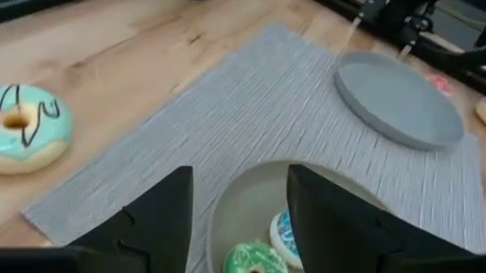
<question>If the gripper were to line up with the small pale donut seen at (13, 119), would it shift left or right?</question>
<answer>Left</answer>
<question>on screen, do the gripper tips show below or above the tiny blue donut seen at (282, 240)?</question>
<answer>Above</answer>
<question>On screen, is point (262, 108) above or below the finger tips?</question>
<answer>Above</answer>
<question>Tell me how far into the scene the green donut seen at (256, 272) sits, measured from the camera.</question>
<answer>0.261 m</answer>
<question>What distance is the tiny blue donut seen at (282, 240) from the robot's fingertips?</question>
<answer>0.191 m</answer>
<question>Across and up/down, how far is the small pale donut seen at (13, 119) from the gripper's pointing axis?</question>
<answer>0.170 m to the left / 0.041 m down</answer>
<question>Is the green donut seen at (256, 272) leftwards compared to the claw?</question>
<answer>No</answer>
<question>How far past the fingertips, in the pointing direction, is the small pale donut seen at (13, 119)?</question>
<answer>0.173 m</answer>
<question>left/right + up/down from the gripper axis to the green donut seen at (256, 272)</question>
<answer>0.023 m to the right / 0.138 m down</answer>
